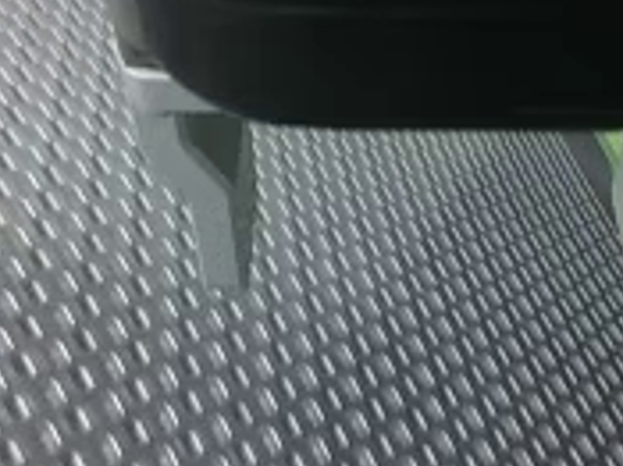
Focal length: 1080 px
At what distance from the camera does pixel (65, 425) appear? Approx. 36.0 centimetres.
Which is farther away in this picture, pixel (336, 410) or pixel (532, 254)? Pixel (532, 254).
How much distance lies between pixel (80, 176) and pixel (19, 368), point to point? Approx. 12.9 centimetres.
